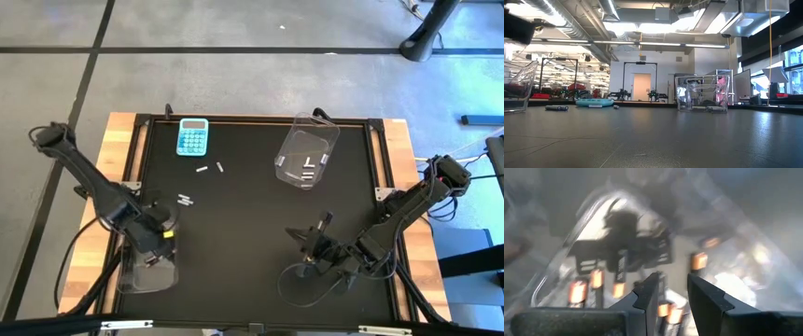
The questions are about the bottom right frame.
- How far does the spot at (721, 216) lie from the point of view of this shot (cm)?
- approximately 17 centimetres
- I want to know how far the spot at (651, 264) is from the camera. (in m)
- approximately 0.16 metres
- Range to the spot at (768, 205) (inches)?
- approximately 7 inches
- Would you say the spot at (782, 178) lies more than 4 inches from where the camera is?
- yes
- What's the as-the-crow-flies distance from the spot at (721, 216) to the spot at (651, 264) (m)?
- approximately 0.09 metres
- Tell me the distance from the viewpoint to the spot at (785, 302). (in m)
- approximately 0.22 metres
